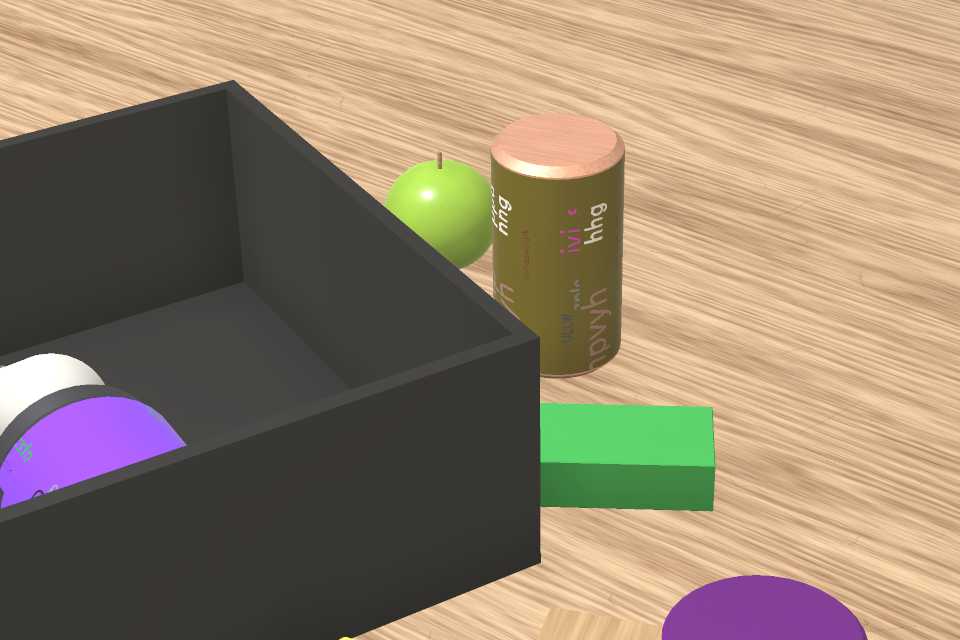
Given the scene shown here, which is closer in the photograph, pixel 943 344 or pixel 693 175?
pixel 943 344

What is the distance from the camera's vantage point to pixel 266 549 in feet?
2.71

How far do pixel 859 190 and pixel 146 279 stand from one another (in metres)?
0.42

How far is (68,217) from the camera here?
3.437ft

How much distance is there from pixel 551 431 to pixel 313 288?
0.16 meters

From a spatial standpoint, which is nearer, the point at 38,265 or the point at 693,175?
the point at 38,265

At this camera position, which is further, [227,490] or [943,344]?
[943,344]

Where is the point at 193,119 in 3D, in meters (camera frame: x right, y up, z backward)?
(-0.149, 0.104, -1.060)

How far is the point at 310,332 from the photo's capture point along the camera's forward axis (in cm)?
105.8

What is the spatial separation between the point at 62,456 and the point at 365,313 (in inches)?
7.66

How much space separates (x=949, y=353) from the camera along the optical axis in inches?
41.52

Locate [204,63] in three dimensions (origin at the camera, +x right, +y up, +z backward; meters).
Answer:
(-0.186, 0.173, -1.375)

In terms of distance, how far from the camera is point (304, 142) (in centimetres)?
100.8

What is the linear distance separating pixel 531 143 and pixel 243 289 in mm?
207

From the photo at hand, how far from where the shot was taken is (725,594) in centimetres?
72.4

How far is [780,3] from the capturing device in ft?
4.73

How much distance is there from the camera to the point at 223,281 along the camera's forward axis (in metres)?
1.12
